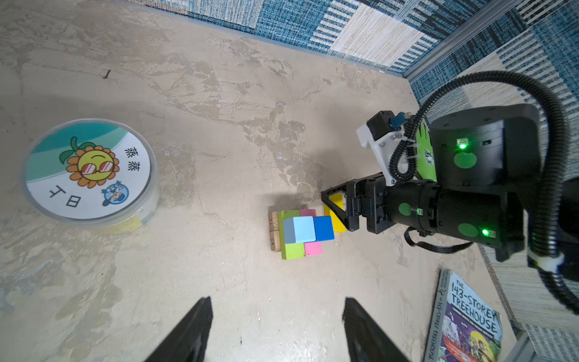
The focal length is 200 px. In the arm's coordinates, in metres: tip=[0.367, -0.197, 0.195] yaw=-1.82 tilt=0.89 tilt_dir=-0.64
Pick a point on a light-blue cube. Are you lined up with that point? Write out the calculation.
Light-blue cube: at (299, 228)
Spot straight below the gripper: (213, 267)
Gap right in the image ≈ 0.091 m
Gap up in the image ≈ 0.041 m
Image right, in the arm's axes = (cos(yaw), sin(yaw)) = (cos(-1.82), sin(-1.82)) = (-0.247, -0.969)
Image up, in the arm's axes = (-sin(yaw), cos(yaw)) = (0.969, -0.247)
Move = gap right × image right + gap up × image up = 0.091 × (-0.247, -0.969) + 0.041 × (0.969, -0.247) = (0.017, -0.098) m
Goal = tip + move = (0.367, -0.197) + (0.017, -0.098) = (0.384, -0.295) m
Length of the move = √(0.017² + (-0.098)²) = 0.099 m
Lined up (within 0.02 m)? 0.099 ≥ 0.02, so no
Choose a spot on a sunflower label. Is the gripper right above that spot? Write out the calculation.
Sunflower label: at (89, 170)
Spot straight below the gripper: (213, 267)
Gap right in the image ≈ -0.113 m
Gap up in the image ≈ 0.073 m
Image right, in the arm's axes = (cos(yaw), sin(yaw)) = (cos(-1.82), sin(-1.82)) = (-0.247, -0.969)
Image up, in the arm's axes = (-sin(yaw), cos(yaw)) = (0.969, -0.247)
Move = gap right × image right + gap up × image up = -0.113 × (-0.247, -0.969) + 0.073 × (0.969, -0.247) = (0.099, 0.091) m
Goal = tip + move = (0.367, -0.197) + (0.099, 0.091) = (0.466, -0.106) m
Length of the move = √(0.099² + 0.091²) = 0.134 m
Lined up (within 0.02 m)? 0.134 ≥ 0.02, so no
